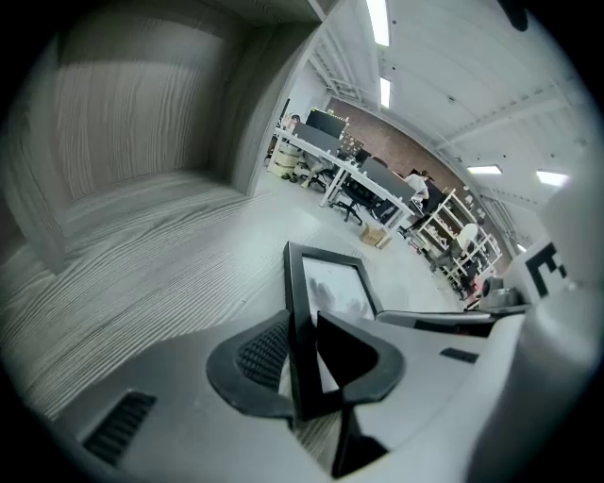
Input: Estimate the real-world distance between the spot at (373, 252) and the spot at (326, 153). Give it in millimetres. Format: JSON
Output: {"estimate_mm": 1635}
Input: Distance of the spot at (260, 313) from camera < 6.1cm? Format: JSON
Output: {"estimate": false}
